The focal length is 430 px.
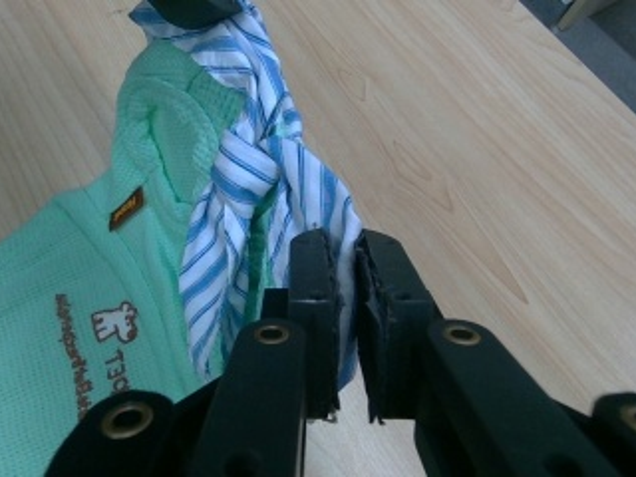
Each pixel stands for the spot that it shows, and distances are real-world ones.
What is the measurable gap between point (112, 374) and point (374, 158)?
19.9 centimetres

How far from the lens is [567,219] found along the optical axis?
11.39 inches

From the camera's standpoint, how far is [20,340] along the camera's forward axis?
0.211 metres

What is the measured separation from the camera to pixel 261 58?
0.112 meters

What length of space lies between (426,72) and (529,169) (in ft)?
0.337

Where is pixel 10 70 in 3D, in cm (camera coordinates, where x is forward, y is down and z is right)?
(27.2, -10.9, -19.9)

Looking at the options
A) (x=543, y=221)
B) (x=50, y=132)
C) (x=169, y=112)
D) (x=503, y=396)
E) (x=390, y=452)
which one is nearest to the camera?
(x=503, y=396)

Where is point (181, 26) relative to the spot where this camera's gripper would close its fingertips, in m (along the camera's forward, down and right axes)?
(0.005, -0.065, -0.043)

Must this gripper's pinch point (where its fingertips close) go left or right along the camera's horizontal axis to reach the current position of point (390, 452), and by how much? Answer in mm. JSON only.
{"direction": "right", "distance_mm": 31}

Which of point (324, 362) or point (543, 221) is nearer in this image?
point (324, 362)

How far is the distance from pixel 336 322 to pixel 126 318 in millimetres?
178

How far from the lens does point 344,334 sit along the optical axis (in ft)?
0.299

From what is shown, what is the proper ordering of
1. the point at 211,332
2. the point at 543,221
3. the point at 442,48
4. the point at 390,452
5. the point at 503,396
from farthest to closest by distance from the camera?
the point at 442,48 > the point at 543,221 > the point at 390,452 > the point at 211,332 > the point at 503,396

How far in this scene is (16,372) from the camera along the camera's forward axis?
20.5cm

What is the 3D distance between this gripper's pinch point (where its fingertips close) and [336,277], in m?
0.023

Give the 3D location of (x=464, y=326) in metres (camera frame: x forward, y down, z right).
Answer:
(0.072, 0.015, 0.024)

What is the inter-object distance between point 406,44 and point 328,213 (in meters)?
0.286

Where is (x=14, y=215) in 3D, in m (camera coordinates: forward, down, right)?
(0.236, -0.013, -0.170)

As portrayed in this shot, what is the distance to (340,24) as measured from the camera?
1.080ft

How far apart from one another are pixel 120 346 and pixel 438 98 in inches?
10.36

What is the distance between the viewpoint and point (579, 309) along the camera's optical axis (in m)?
0.265

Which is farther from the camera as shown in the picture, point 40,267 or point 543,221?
point 543,221

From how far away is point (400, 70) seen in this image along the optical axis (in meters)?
0.320

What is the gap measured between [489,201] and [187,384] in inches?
8.47

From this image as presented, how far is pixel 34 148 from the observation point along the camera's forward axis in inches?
9.97

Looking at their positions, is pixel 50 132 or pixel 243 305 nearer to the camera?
pixel 243 305

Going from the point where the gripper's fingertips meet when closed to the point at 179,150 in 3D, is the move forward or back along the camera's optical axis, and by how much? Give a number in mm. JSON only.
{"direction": "forward", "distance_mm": 26}
